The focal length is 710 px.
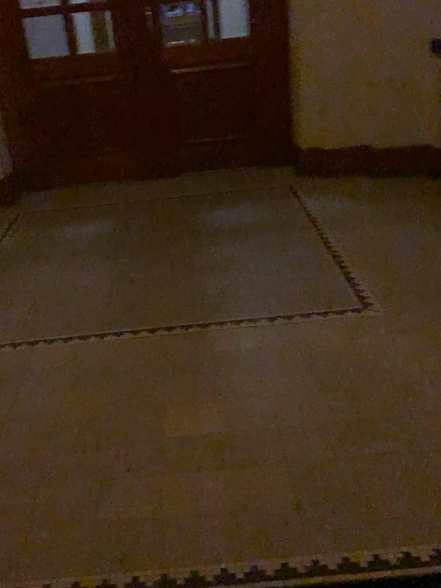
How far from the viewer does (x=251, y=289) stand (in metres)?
3.64

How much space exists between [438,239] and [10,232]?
9.24ft

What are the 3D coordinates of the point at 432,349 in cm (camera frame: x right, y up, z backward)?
(85, -22, -293)

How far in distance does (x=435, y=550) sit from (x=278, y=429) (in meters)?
0.70

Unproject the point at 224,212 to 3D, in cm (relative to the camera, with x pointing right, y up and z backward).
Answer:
(3, 56, -490)

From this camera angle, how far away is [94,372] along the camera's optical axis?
2.97 m

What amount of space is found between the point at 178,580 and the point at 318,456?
664 millimetres

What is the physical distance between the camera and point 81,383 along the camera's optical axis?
9.50 feet

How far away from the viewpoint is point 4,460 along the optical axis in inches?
96.3

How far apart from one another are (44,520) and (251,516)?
62 cm

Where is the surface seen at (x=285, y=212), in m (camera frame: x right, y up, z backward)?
(0.43, 0.55, -4.78)

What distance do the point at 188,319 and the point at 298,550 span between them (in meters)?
1.55

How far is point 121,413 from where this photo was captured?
8.77 feet

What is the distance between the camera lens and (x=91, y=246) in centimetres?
448

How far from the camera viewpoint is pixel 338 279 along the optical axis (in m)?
3.67

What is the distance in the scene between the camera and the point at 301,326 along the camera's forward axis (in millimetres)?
3220

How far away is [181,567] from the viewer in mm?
1947
